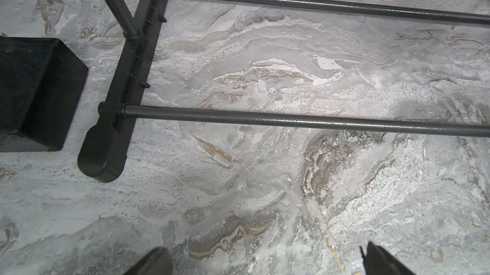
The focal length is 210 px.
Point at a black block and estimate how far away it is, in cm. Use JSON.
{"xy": [23, 94], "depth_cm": 18.7}
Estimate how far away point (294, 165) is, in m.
0.228
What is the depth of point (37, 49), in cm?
20.2
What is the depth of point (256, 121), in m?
0.239
